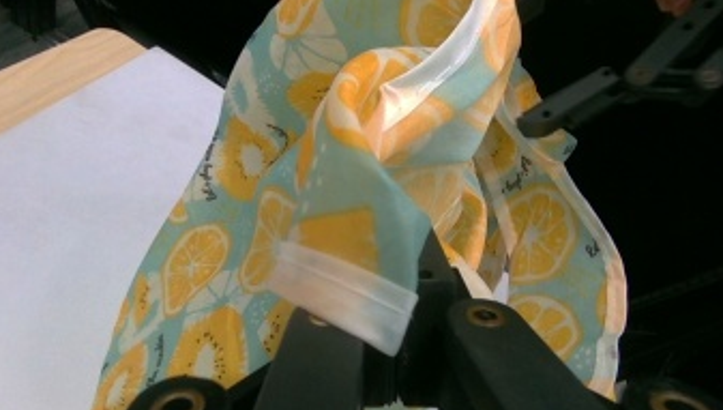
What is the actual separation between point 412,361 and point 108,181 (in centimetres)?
38.5

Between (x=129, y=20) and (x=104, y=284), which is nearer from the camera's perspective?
(x=104, y=284)

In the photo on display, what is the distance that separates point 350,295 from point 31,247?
346 millimetres

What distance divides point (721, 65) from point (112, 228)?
0.39 m

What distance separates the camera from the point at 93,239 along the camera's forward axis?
13.87 inches

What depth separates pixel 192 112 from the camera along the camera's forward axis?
0.49 meters

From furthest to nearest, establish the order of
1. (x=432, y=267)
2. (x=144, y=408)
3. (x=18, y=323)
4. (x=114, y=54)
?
(x=114, y=54)
(x=18, y=323)
(x=432, y=267)
(x=144, y=408)

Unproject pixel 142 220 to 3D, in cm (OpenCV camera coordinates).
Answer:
(-18.5, 1.3, 38.3)

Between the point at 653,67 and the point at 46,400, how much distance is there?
368 millimetres

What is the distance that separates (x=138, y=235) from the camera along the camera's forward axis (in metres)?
0.37

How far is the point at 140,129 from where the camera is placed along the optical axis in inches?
17.32

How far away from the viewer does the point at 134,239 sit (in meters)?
0.37

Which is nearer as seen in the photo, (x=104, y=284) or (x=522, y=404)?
(x=522, y=404)

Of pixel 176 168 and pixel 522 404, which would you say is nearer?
pixel 522 404

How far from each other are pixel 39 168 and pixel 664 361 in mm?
1469

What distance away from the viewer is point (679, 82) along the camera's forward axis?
0.19 m

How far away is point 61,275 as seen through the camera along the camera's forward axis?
0.32 m

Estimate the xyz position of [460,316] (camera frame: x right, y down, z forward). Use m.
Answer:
(0.015, 0.018, 0.074)

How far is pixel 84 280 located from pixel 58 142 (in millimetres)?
136

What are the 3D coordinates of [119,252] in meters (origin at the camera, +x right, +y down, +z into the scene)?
(-0.192, 0.037, 0.357)

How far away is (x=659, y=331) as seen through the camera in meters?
1.37

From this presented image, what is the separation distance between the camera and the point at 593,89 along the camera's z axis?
0.19 meters

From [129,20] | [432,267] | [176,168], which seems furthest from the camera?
[129,20]
